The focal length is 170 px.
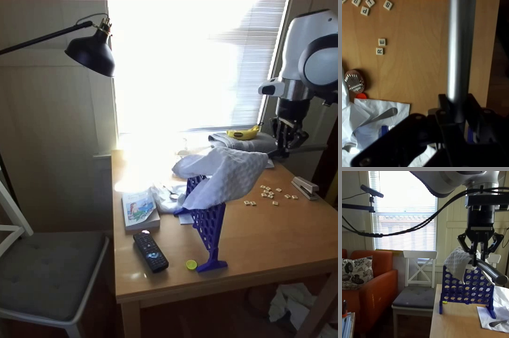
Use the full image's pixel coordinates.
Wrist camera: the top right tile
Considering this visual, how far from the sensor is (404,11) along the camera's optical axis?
454 millimetres

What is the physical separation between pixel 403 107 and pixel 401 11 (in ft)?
0.882

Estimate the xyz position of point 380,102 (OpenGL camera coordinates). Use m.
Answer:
(-0.134, -0.058, -0.506)

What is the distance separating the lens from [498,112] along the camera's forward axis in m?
1.314

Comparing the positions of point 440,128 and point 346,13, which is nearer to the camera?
point 440,128

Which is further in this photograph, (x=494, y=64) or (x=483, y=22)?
(x=494, y=64)

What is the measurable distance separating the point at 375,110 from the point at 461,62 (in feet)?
1.388

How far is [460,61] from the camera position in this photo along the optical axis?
5.47 inches

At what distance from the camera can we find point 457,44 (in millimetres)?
134

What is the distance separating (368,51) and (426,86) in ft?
0.628

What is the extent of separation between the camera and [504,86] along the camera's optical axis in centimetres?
126.8

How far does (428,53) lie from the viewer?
0.476 meters

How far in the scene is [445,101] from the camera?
0.488 ft

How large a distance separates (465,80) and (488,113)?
3.5 centimetres

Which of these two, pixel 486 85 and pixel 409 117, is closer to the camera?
pixel 409 117

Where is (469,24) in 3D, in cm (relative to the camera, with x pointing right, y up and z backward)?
(3.3, 4.5, -12.8)

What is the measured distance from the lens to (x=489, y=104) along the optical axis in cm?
130.0
